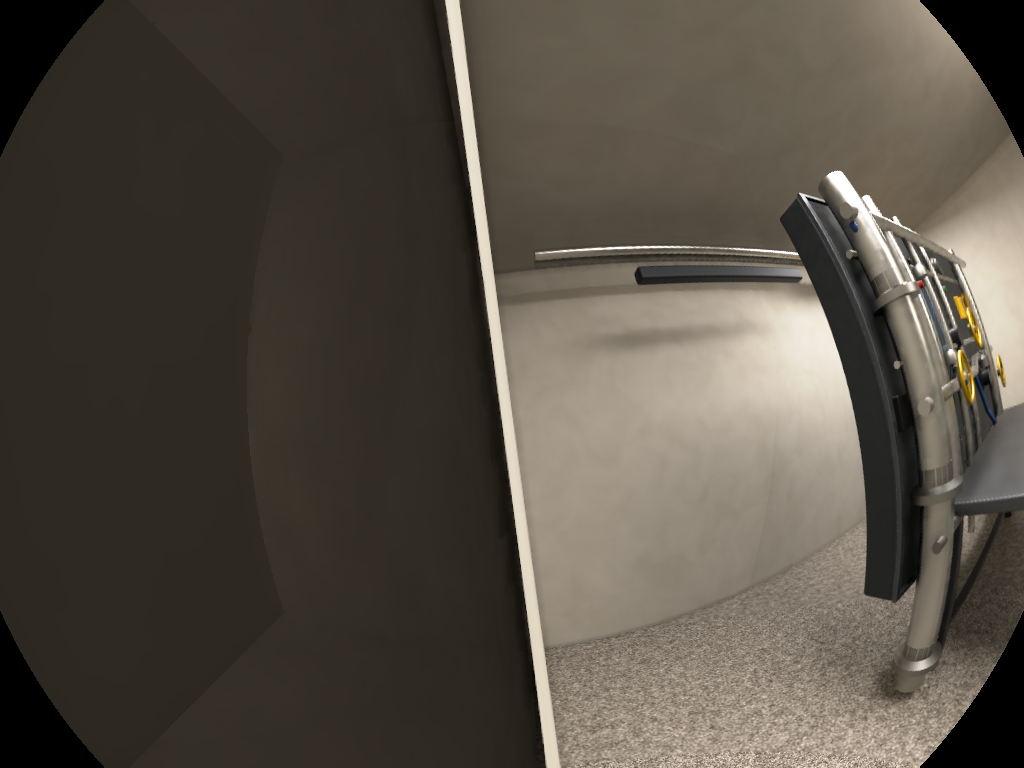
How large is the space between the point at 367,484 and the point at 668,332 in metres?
2.880

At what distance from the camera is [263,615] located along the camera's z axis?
3.11 inches

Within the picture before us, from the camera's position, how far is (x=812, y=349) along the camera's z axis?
2.583m

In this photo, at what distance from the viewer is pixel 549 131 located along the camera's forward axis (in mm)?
1471

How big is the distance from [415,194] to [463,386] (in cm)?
43.1

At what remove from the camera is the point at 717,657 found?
1.311 m

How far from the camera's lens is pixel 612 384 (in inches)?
100.09

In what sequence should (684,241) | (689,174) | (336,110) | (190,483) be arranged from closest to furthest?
1. (190,483)
2. (336,110)
3. (689,174)
4. (684,241)

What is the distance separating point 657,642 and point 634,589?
0.474 m

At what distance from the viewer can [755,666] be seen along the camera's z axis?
1.060 metres

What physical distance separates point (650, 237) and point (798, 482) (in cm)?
262.8

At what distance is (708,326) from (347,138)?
3.130 meters

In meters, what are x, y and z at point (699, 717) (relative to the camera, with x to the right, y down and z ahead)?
(0.903, 1.607, 0.862)

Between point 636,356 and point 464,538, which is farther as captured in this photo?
point 636,356

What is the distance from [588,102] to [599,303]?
5.495 feet

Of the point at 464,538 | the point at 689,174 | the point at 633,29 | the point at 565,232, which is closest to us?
the point at 464,538

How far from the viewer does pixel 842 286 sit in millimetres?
831

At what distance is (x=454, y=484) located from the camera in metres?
0.489

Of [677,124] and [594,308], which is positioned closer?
[677,124]

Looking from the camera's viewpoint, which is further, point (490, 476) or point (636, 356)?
point (636, 356)

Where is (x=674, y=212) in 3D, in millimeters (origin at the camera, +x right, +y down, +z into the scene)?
(1254, -1324, 2165)

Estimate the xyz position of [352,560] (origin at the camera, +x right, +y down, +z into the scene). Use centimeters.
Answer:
(-9.0, 10.0, 15.8)

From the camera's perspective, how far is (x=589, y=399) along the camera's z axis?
8.255 ft
